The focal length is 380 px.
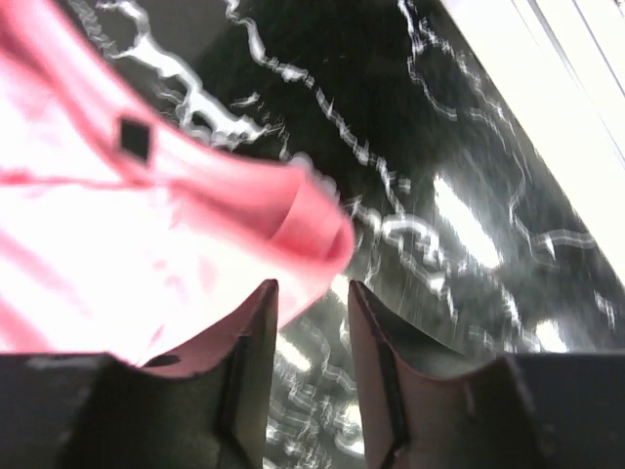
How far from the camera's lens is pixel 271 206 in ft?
0.587

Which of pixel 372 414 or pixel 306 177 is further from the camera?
pixel 306 177

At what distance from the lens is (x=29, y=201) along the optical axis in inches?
7.81

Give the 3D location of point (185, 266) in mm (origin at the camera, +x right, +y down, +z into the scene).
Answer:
(-69, 14, 200)

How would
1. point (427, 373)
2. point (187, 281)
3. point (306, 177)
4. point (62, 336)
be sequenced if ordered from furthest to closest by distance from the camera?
point (62, 336)
point (187, 281)
point (306, 177)
point (427, 373)

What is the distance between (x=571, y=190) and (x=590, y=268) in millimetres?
41

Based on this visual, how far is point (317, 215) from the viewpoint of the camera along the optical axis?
174 mm

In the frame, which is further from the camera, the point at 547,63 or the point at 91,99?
the point at 91,99

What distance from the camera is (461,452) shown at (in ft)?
0.155

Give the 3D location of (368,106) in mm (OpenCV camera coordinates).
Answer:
(21, -54, 154)

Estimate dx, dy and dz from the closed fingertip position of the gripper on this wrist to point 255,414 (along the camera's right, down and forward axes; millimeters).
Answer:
(-14, 27, -50)

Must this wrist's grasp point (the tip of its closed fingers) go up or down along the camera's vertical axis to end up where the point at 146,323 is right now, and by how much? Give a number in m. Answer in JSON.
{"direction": "down", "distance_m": 0.030}

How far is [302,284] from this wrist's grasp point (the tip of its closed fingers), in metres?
0.036

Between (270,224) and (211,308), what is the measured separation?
2.46 inches

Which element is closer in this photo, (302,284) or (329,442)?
(302,284)

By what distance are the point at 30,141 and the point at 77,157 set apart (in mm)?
25

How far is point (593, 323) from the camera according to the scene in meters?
0.183

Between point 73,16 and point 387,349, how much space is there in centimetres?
18.1

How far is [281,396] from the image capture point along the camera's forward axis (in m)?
0.248

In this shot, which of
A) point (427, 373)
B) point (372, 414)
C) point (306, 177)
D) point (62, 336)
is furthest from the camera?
point (62, 336)

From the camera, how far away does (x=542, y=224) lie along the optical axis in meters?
0.165

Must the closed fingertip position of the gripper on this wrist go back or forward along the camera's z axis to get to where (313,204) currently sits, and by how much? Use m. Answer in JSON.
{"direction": "forward", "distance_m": 0.024}

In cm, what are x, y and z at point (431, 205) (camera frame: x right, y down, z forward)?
(5.1, -1.5, 17.0)

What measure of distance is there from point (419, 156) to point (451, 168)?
0.014 m

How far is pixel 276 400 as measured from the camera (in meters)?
0.250

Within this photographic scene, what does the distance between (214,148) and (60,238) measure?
0.106 metres

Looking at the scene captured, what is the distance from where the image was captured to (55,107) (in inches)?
6.95
